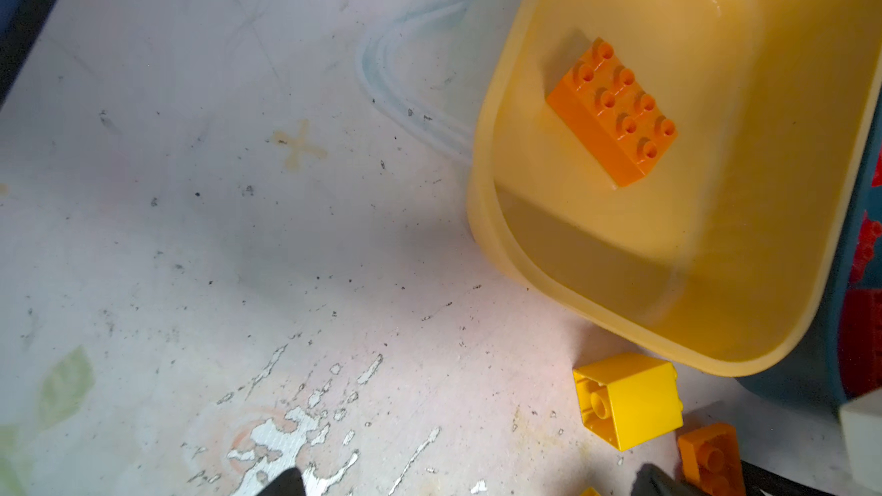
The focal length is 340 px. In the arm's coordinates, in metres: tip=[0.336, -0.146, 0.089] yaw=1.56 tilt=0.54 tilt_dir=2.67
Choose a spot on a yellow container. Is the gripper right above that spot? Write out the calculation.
Yellow container: pixel (779, 219)
Where the gripper would land: (424, 393)
Offset right in the picture: about 0.170 m
Offset up in the picture: about 0.081 m
Picture right, in the arm's axes = (cos(yaw), sin(yaw)) = (cos(1.56), sin(1.56)) = (0.011, 1.000)
Picture up, in the arm's axes = (-sin(yaw), cos(yaw)) = (-1.000, 0.011)
Move = offset right * picture right + offset up * picture up = 0.170 * (0.011, 1.000) + 0.081 * (-1.000, 0.011) = (-0.079, 0.171) m
Target = tip + move = (0.336, -0.146) + (-0.079, 0.171) = (0.257, 0.025) m
Length of the move = sqrt((-0.079)^2 + 0.171^2) = 0.188 m
Lined up (within 0.02 m)? 0.188 >= 0.02, so no
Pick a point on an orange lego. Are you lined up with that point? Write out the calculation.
Orange lego: pixel (613, 114)
Where the gripper would land: (424, 393)
Offset right in the picture: about 0.093 m
Offset up in the picture: about 0.132 m
Picture right, in the arm's axes = (cos(yaw), sin(yaw)) = (cos(1.56), sin(1.56)) = (0.011, 1.000)
Picture up, in the arm's axes = (-sin(yaw), cos(yaw)) = (-1.000, 0.011)
Move = offset right * picture right + offset up * picture up = 0.093 * (0.011, 1.000) + 0.132 * (-1.000, 0.011) = (-0.131, 0.094) m
Target = tip + move = (0.336, -0.146) + (-0.131, 0.094) = (0.205, -0.052) m
Length of the move = sqrt((-0.131)^2 + 0.094^2) = 0.161 m
Lined up (within 0.02 m)? 0.161 >= 0.02, so no
